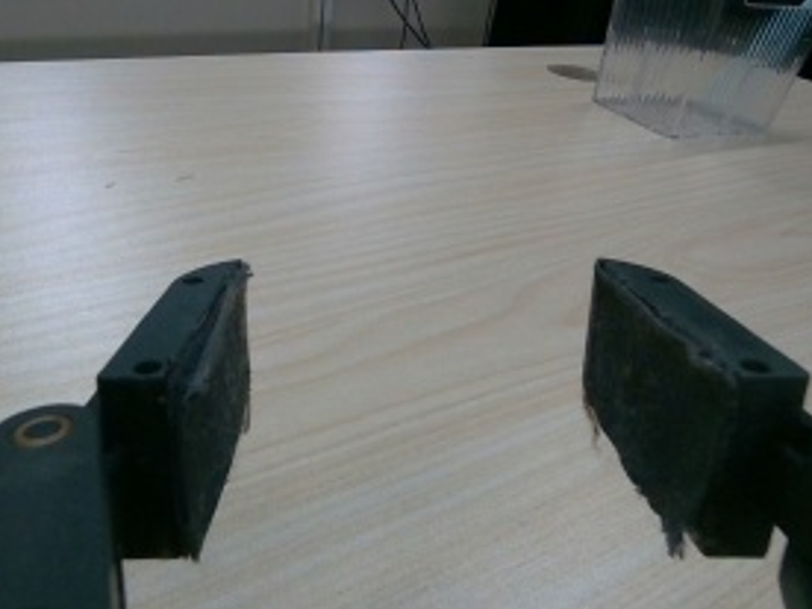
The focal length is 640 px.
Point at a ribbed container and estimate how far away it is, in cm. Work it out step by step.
Position in the image: (716, 27)
Opposite edges: (614, 16), (803, 58)
Apparent size = √((803 − 614)² + (58 − 16)²) = 194 px
Real size ≈ 12.0 cm
Depth = focal length × real size / apparent size = 640 × 12.0 / 194 = 39.6 cm
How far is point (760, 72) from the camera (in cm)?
39.9
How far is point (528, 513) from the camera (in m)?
0.157
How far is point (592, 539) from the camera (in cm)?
15.2
